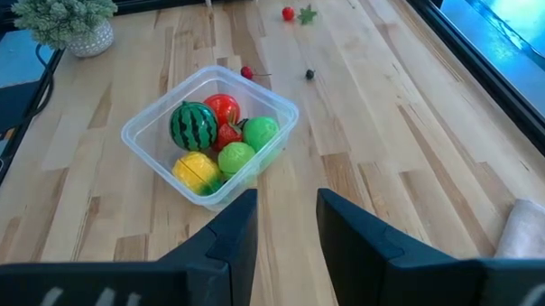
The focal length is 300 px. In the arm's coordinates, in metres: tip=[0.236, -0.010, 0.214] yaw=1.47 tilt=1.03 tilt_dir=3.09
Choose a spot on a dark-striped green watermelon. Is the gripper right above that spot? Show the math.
Dark-striped green watermelon: at (191, 125)
Where the gripper would land: below the picture
Error right in the picture ≈ -0.116 m
Error up in the picture ≈ 0.198 m
Picture right, in the arm's axes = (cos(yaw), sin(yaw)) = (cos(1.47), sin(1.47)) = (0.101, 0.995)
Picture up, in the arm's axes = (-sin(yaw), cos(yaw)) = (-0.995, 0.101)
Move = error right × picture right + error up × picture up = -0.116 × (0.101, 0.995) + 0.198 × (-0.995, 0.101) = (-0.209, -0.095) m
Target = tip + move = (0.236, -0.010) + (-0.209, -0.095) = (0.027, -0.105) m
Distance to move = √((-0.209)² + (-0.095)²) = 0.230 m
Lined up (within 0.02 m)? 0.230 ≥ 0.02, so no
